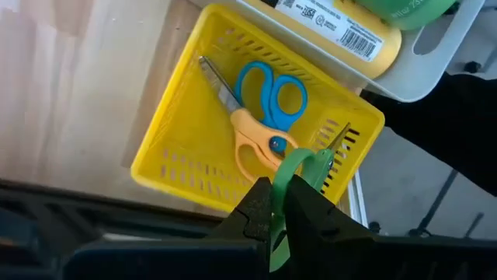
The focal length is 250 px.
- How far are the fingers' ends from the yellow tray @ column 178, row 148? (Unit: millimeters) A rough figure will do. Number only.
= 117
